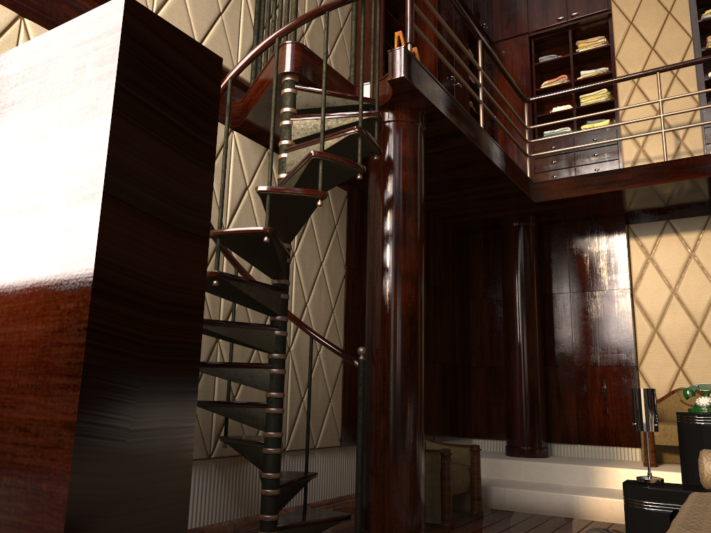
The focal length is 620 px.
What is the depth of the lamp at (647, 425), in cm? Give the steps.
Opposite edges: (643, 388), (650, 484)
Physical size ~ 41.1 cm
Size in pixels = sqrt((650 - 643)**2 + (484 - 388)**2) = 96 px
Distance = focal length * physical size / size in pixels = 620 * 41.1 / 96 = 265.4 cm
